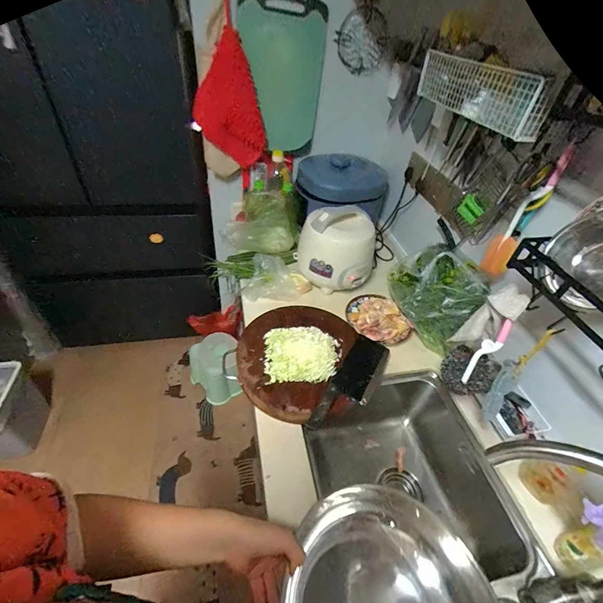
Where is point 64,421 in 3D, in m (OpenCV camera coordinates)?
(-1.137, 0.576, 1.547)

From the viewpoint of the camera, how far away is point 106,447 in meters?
1.497

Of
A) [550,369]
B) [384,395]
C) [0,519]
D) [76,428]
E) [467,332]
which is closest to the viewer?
[0,519]

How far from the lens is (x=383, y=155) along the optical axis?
1.245 metres

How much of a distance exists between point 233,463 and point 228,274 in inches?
34.41

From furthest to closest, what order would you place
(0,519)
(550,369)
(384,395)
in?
(384,395) → (550,369) → (0,519)

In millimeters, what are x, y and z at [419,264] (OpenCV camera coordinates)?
(347, -110, 953)

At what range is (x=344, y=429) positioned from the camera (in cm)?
90.5

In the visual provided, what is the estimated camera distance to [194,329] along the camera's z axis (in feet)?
5.679

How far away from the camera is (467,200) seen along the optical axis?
798 millimetres

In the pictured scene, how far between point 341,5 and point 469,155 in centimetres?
59.1

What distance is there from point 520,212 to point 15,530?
0.859 m

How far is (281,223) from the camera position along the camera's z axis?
42.57 inches

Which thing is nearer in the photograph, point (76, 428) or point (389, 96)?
point (389, 96)

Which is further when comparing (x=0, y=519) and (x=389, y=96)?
(x=389, y=96)

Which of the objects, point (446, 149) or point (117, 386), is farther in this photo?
point (117, 386)

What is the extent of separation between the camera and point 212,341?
1627 mm

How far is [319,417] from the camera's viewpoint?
0.657 m

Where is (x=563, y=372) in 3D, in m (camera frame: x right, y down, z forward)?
(0.552, 0.149, 0.680)

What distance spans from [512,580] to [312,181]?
110.6 cm

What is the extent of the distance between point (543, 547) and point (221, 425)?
124.1cm

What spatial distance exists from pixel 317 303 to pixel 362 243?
0.238m

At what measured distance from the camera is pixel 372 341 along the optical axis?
0.841 meters
